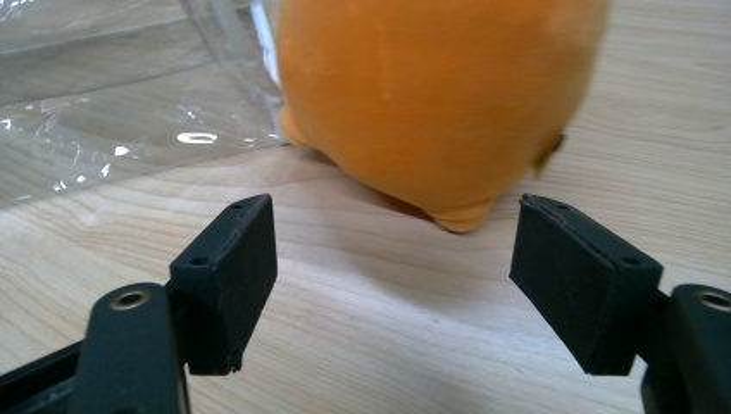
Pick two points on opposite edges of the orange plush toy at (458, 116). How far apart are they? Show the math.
True size ≈ 12.6 cm
Opposite edges: (281, 116), (571, 116)
Size in pixels = 571 - 281 = 290 px
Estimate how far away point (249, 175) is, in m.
0.206
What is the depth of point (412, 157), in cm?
13.2
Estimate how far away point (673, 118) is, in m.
0.209
